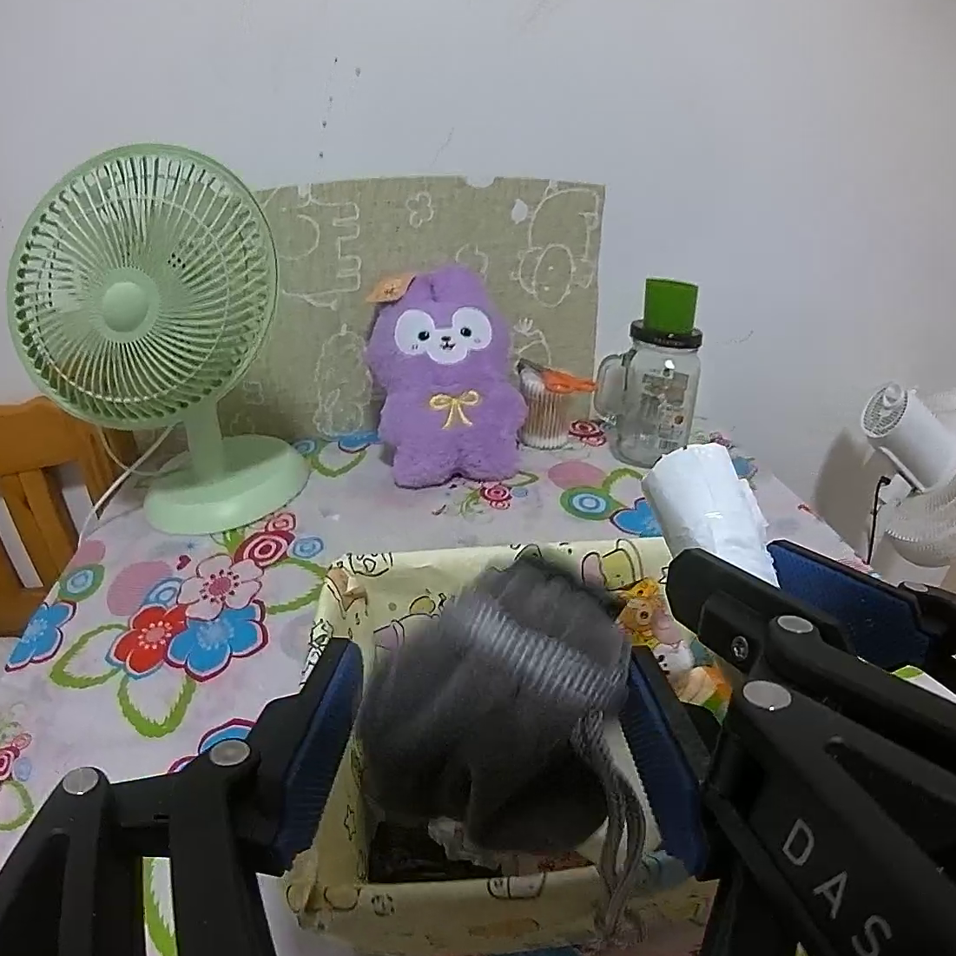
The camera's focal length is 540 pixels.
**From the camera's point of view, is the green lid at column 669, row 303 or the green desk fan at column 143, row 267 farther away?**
The green lid.

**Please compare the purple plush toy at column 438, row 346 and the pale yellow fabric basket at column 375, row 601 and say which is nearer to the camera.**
The pale yellow fabric basket.

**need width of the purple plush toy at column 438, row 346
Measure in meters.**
0.119 m.

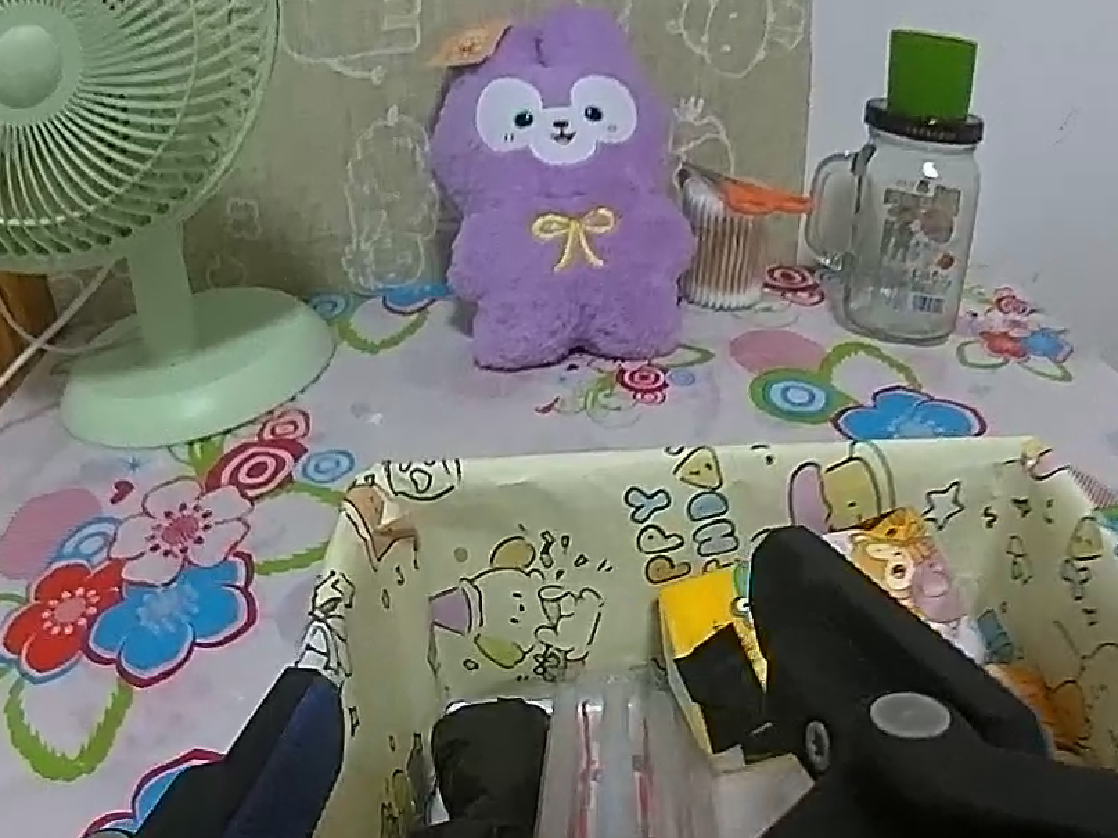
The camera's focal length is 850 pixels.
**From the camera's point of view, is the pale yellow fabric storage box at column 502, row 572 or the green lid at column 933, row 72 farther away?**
The green lid.

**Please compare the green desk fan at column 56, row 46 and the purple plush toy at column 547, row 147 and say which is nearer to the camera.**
The green desk fan.

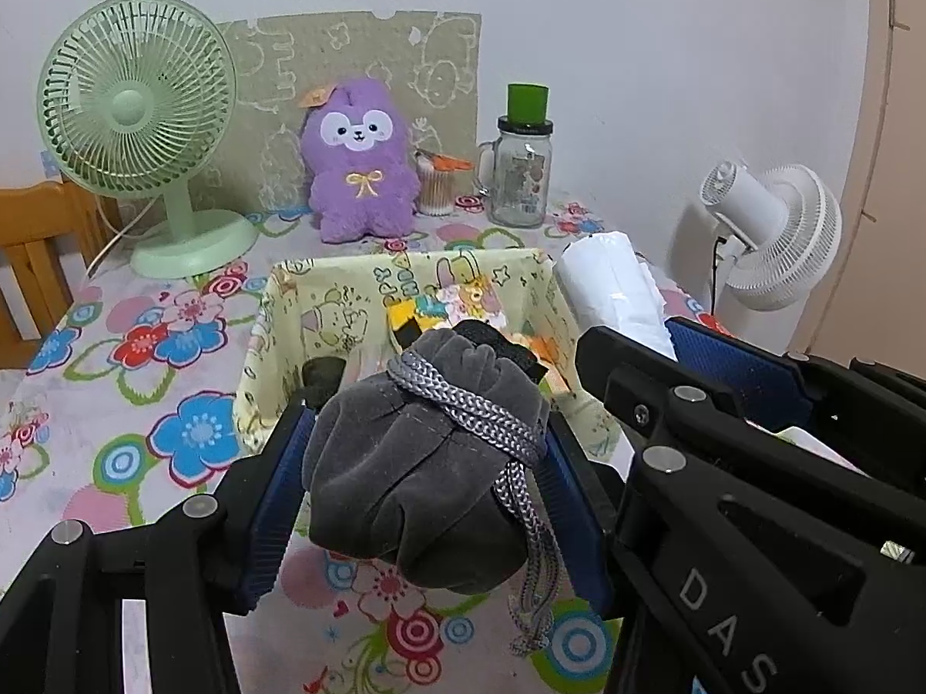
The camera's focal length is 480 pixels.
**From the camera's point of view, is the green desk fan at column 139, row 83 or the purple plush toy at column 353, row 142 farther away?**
The purple plush toy.

